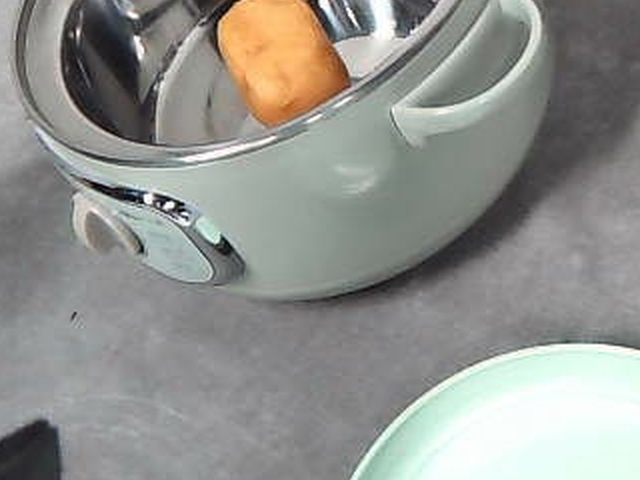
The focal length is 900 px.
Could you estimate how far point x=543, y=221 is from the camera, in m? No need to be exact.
0.44 m
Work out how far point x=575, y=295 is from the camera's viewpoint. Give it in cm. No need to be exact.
41 cm
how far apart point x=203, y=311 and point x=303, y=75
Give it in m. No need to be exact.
0.14 m
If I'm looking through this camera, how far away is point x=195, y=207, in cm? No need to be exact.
38 cm
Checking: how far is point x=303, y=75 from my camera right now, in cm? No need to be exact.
42 cm
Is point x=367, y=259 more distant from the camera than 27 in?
No
